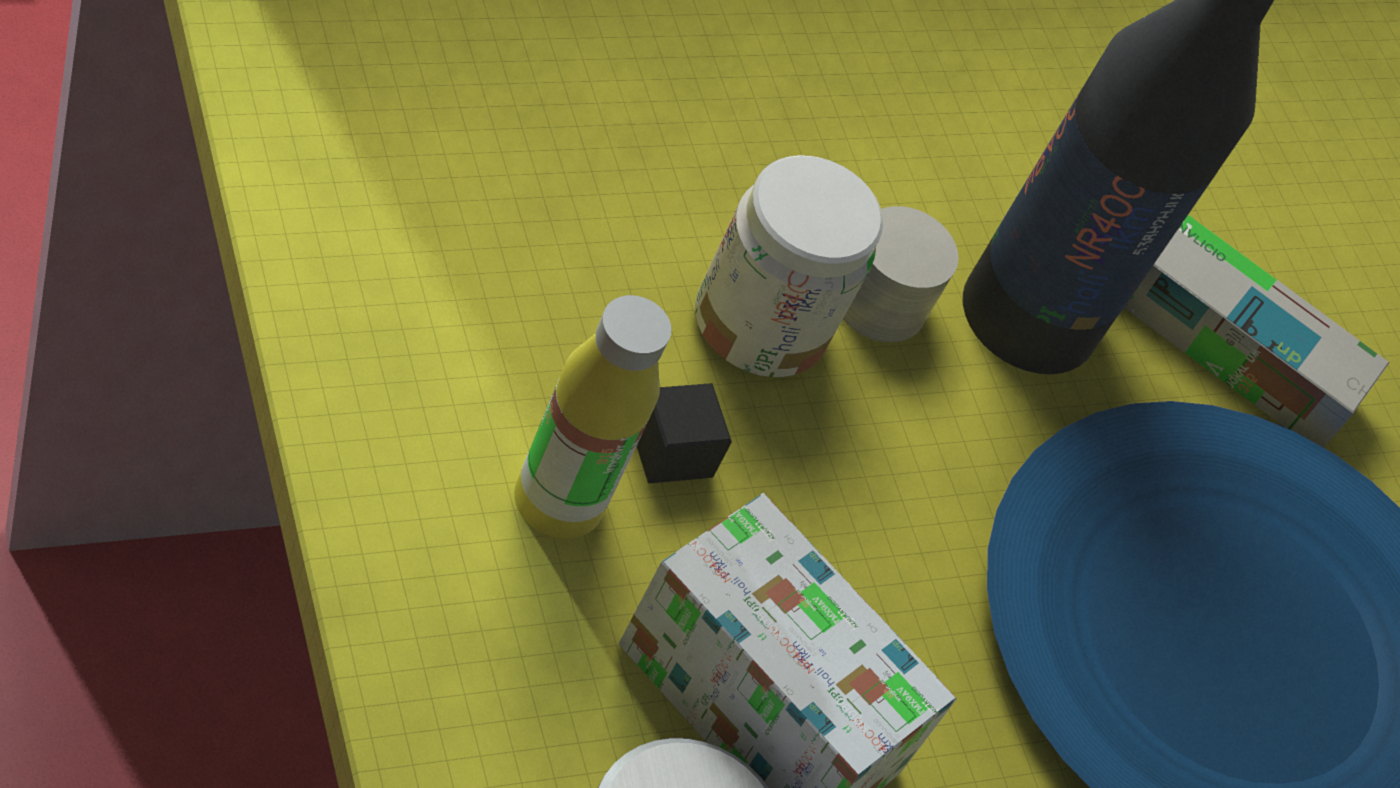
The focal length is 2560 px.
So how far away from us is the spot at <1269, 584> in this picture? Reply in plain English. It's about 1.28 m away.
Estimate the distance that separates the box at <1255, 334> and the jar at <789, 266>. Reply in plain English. Looks like 0.28 m.
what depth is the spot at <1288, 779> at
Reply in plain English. The camera is 1.21 m from the spot at <1288, 779>.
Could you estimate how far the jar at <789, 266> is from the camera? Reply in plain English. Roughly 1.20 m from the viewpoint.
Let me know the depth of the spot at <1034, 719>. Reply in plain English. Maybe 1.18 m.
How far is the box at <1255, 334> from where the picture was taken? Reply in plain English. Roughly 1.33 m.
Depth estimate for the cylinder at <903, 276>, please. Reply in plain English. It's 1.27 m away.
